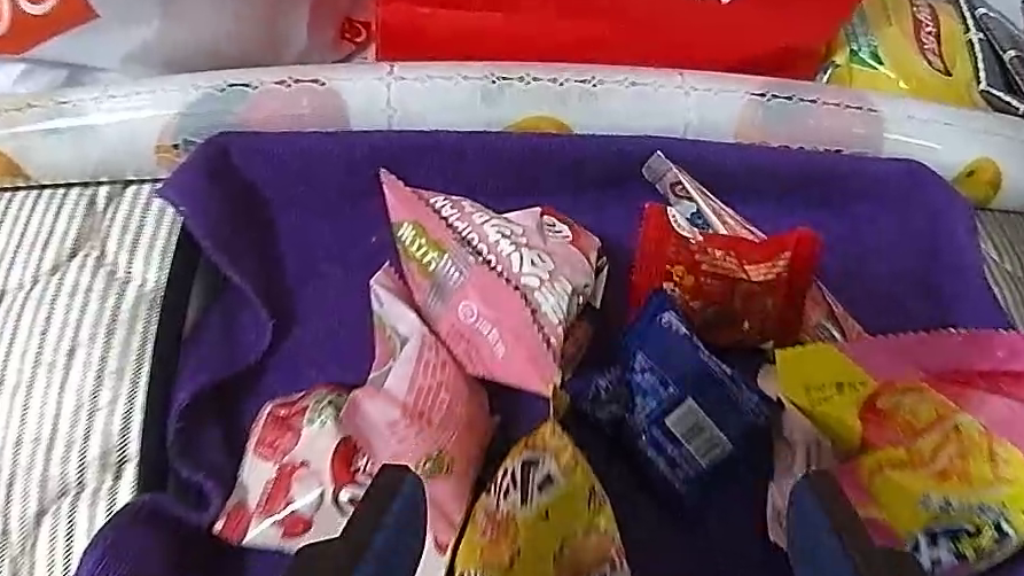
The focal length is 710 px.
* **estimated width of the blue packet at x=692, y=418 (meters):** 0.058
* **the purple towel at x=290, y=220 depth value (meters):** 0.256
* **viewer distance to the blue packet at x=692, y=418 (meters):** 0.234
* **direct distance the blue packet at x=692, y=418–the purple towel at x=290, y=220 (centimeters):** 17.0
